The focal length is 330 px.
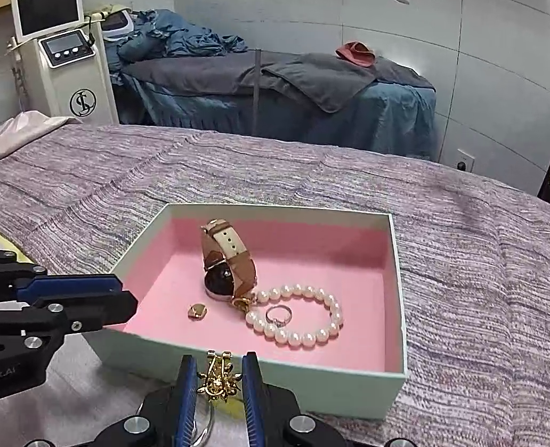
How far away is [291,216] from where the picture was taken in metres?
0.272

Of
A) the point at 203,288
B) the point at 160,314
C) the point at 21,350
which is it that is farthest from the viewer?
the point at 203,288

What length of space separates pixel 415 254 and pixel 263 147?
30.4 centimetres

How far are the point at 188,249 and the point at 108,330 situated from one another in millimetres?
144

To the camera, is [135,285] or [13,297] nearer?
[13,297]

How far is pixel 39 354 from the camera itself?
8.6 centimetres

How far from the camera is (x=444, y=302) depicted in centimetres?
23.7

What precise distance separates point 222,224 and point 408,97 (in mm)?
909

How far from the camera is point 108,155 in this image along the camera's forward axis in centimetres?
49.7

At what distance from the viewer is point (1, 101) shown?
4.153 ft

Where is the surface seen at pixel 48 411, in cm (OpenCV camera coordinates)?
(-15.1, 12.3, 15.4)

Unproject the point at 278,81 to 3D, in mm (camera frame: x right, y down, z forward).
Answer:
(24, -407, 873)

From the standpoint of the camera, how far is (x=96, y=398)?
171mm

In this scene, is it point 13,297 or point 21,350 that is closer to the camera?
point 21,350

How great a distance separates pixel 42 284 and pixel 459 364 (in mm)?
261

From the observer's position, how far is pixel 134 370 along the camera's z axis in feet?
0.610

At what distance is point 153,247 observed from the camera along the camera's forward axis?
268 millimetres

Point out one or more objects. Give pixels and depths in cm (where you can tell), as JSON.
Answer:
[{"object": "massage bed", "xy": [275, 91], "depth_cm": 88.1}, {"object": "gold ornate brooch", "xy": [218, 377], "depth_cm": 11.1}, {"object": "watch", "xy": [227, 261]}, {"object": "white machine", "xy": [66, 59], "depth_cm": 109.1}]
